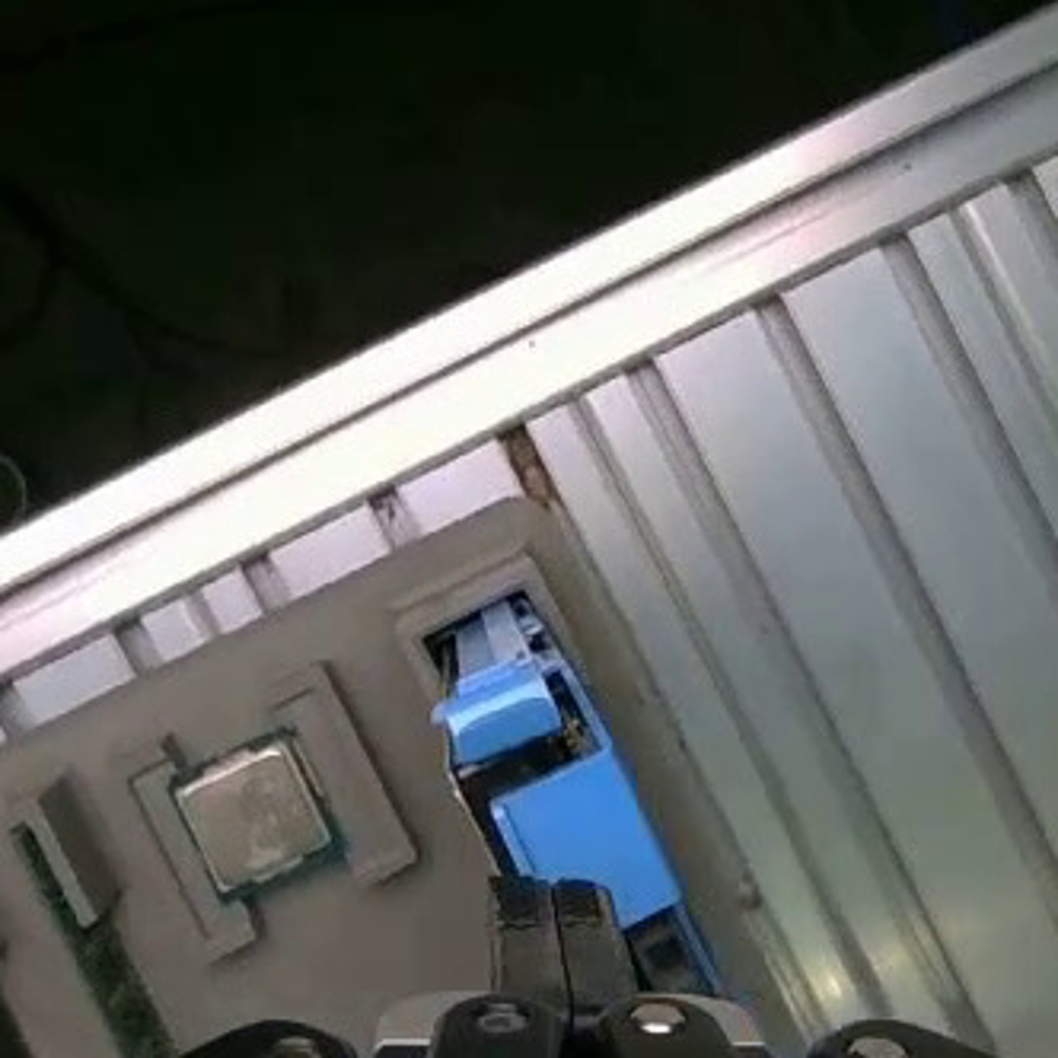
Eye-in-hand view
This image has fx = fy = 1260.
Give me the range from the camera to the processor chip at (253,814).
A. 633 mm B. 331 mm C. 1210 mm
B
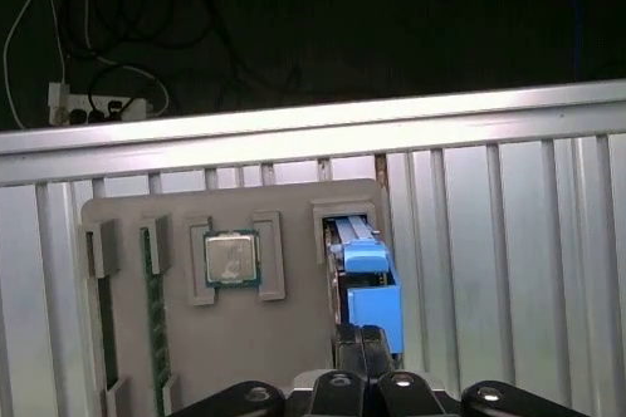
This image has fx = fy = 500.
Give me the range from the camera to the processor chip at (231,251).
A. 3465 mm B. 722 mm C. 330 mm D. 1582 mm
C
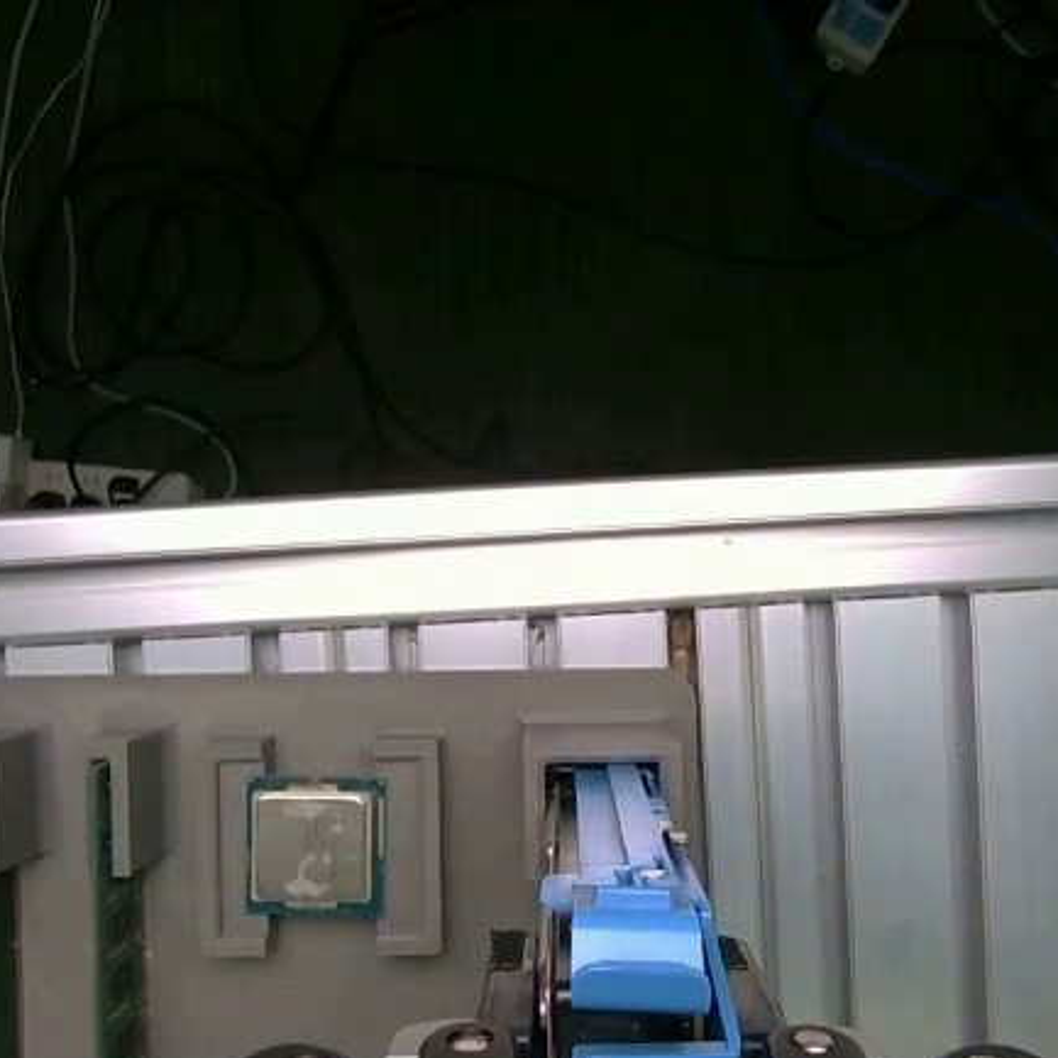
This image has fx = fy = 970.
Give me the range from the camera to the processor chip at (313,829).
A. 142 mm B. 78 mm C. 258 mm
C
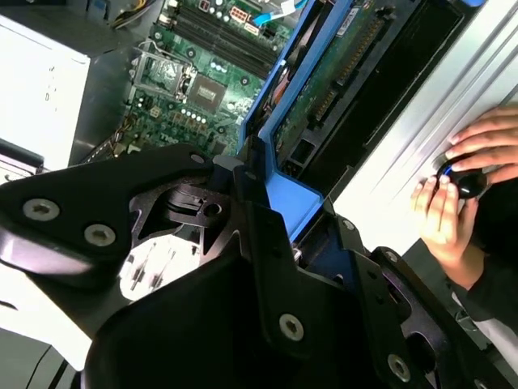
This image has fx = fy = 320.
Give me the range from the camera to the chip at (207,92).
A. 421 mm B. 865 mm
A
